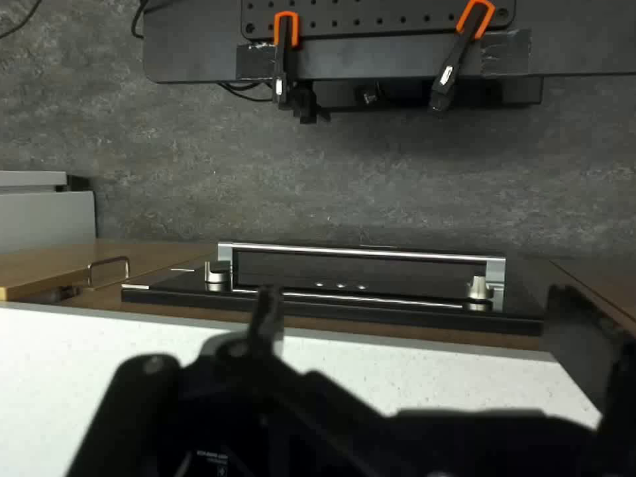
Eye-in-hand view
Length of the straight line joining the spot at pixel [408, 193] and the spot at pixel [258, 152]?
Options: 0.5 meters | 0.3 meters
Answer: 0.5 meters
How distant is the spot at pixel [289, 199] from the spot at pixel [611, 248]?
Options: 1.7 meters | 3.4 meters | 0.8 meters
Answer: 0.8 meters
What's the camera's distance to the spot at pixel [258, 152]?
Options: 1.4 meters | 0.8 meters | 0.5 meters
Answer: 1.4 meters
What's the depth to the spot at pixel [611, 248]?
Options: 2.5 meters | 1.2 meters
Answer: 1.2 meters
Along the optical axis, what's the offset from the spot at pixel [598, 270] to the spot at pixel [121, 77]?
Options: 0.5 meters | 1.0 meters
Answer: 0.5 meters
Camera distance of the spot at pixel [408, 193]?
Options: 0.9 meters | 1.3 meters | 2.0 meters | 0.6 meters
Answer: 1.3 meters
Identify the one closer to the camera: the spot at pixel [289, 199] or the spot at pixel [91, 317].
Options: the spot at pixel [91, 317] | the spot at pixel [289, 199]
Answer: the spot at pixel [91, 317]
